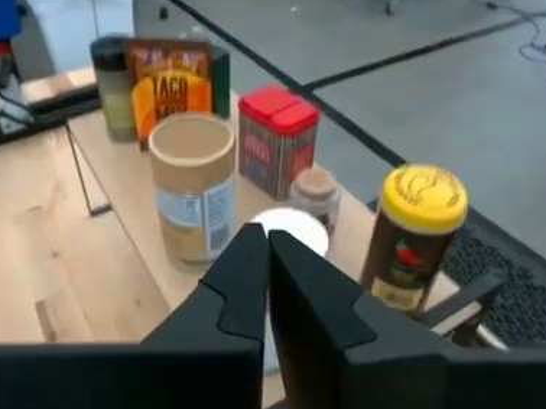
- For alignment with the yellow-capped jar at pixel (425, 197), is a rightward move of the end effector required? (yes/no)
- yes
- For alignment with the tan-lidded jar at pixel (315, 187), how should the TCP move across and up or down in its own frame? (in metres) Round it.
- right by 0.06 m, down by 0.08 m
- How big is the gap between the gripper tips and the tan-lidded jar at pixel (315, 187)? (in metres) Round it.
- 0.25 m
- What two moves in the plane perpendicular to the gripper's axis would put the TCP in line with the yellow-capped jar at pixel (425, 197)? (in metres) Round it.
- right by 0.11 m, down by 0.06 m
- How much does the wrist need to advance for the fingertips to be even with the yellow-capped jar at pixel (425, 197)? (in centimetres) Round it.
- 16 cm
